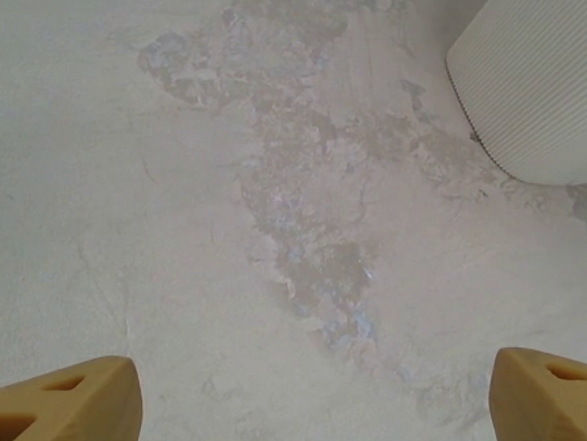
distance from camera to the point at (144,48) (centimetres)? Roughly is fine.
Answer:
42 centimetres
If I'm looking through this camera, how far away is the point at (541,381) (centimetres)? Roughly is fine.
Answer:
8 centimetres
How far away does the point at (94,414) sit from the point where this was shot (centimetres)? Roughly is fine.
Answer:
8 centimetres
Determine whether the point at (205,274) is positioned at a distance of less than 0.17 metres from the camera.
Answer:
no
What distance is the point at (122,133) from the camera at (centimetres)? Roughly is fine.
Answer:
38 centimetres
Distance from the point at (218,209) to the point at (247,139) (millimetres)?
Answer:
72 millimetres
